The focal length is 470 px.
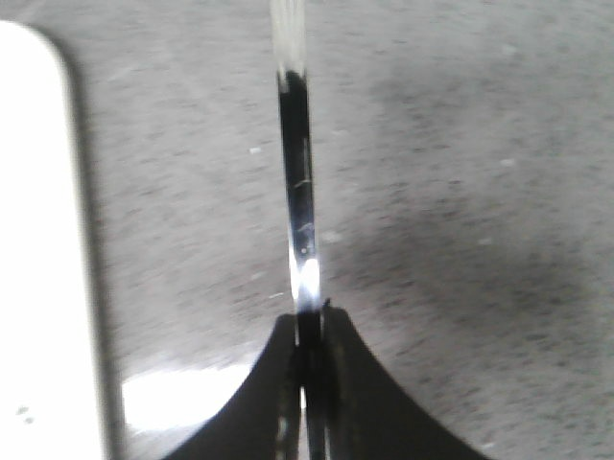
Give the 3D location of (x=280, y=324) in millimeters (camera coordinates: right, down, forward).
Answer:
(-5, 24, 106)

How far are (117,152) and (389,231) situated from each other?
132mm

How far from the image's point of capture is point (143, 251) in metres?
0.219

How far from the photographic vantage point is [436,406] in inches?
7.97

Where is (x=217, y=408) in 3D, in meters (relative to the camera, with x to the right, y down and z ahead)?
(-0.038, 0.084, 0.211)

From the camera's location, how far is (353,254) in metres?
0.211

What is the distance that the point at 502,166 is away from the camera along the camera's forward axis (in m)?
0.209

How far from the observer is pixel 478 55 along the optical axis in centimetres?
21.4

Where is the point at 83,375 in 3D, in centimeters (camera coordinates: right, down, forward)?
(-9.4, 6.7, 20.4)

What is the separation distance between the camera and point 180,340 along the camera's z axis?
0.215 metres

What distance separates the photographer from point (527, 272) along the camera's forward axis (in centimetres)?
20.4

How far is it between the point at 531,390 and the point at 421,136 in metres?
0.118

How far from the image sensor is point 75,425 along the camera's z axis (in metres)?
0.214

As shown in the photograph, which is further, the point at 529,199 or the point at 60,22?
the point at 60,22

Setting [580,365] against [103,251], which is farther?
[103,251]

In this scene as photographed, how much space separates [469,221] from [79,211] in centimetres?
17.4

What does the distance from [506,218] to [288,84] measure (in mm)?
152

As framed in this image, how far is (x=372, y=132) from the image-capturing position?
0.215 meters

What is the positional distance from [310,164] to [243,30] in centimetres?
15.3

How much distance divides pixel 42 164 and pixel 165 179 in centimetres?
5.9

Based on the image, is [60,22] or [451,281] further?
[60,22]
